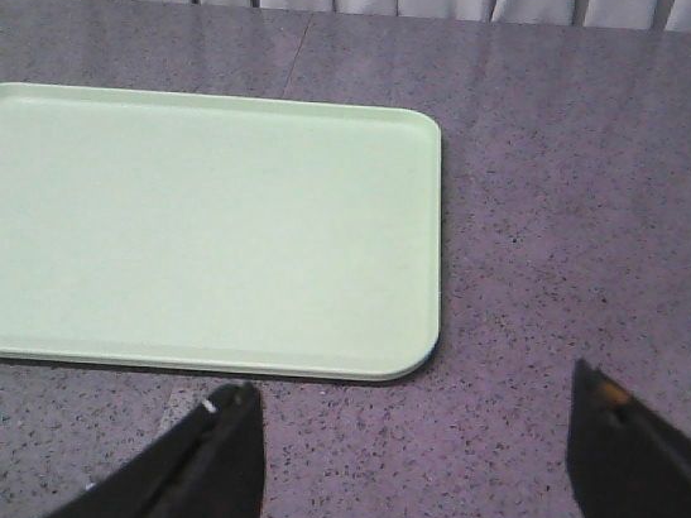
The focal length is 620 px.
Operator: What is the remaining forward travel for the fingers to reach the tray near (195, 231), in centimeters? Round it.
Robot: 28
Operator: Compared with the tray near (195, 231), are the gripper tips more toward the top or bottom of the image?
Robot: bottom
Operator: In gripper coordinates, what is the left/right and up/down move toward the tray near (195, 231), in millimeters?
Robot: 136 left, then 55 down
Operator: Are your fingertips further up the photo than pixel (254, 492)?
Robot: yes
